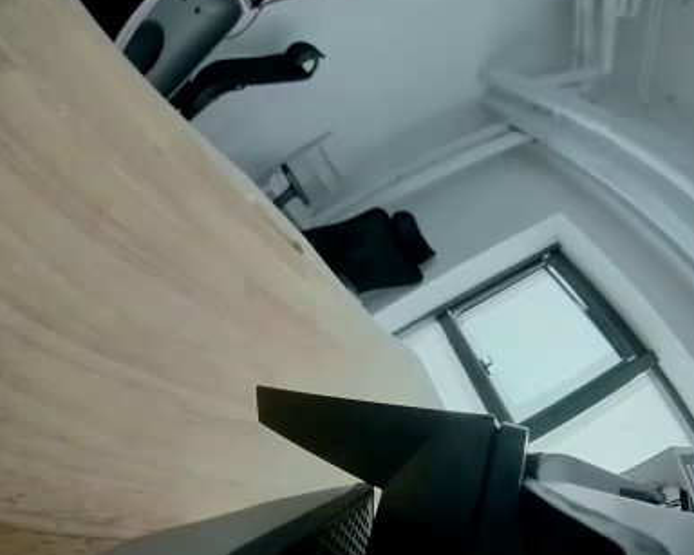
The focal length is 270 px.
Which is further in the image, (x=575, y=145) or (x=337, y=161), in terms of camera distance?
(x=337, y=161)

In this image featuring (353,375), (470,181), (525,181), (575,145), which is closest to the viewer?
(353,375)

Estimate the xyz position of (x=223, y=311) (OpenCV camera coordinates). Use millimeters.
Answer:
(-96, 23, 218)

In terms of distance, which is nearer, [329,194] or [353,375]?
[353,375]

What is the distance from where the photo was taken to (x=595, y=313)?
1063 mm

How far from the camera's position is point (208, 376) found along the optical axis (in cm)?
16.6

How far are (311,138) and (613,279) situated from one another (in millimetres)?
1940

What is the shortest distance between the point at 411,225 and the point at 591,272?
107.0cm

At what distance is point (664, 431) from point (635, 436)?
0.17 m

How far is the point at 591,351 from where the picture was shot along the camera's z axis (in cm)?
100.3

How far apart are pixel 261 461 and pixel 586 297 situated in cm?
167.4

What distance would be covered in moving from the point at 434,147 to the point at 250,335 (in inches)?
84.20

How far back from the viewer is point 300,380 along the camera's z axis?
24.4 cm

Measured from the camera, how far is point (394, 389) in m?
0.45

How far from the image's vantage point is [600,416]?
818mm

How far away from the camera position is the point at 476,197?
1.63 metres

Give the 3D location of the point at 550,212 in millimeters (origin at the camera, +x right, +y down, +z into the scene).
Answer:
(1087, -432, 1282)

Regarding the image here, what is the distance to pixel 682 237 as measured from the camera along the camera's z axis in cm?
61.4

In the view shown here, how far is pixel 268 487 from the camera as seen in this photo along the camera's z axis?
0.14 m

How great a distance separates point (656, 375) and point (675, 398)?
0.16m

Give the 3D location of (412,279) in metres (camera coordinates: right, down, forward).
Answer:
(0.337, 0.003, 1.420)

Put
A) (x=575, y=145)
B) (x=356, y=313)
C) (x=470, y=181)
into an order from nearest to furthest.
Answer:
(x=356, y=313)
(x=575, y=145)
(x=470, y=181)

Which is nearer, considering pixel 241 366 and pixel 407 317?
pixel 241 366
